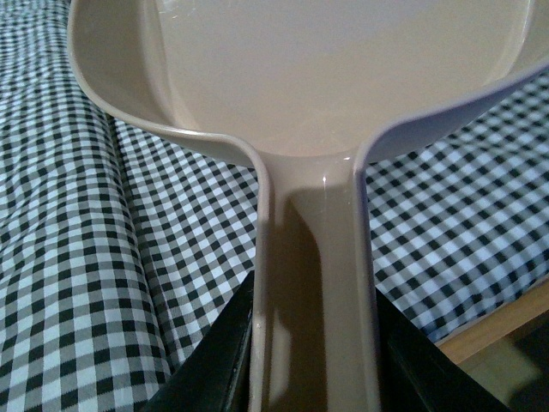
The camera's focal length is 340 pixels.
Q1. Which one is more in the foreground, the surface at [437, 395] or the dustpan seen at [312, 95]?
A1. Looks like the surface at [437, 395].

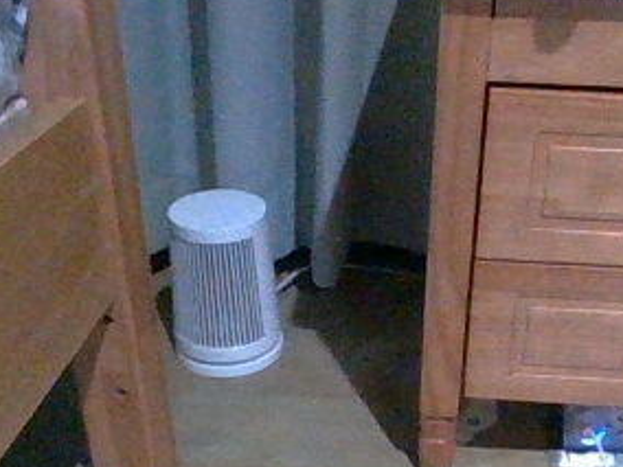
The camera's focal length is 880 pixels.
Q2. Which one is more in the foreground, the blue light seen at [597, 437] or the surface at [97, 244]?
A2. Looks like the surface at [97, 244].

